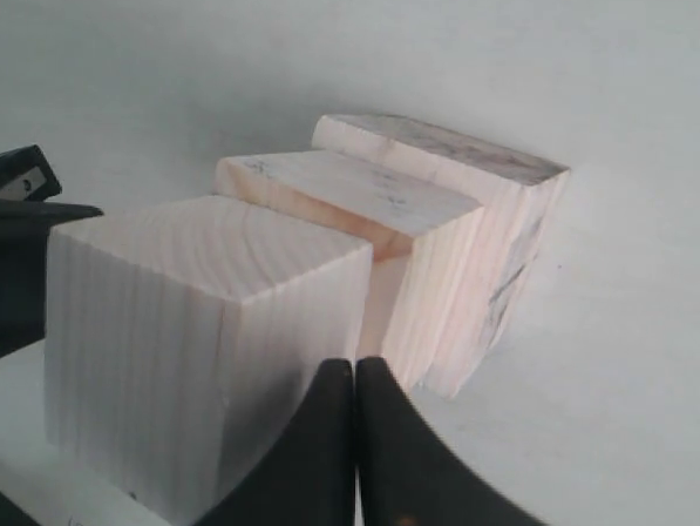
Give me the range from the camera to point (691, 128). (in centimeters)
22.0 cm
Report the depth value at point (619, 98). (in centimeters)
22.9 cm
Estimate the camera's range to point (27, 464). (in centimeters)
49.0 cm
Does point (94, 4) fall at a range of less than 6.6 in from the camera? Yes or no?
no
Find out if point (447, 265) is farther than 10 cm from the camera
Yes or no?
yes
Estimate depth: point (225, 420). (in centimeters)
10.4 cm
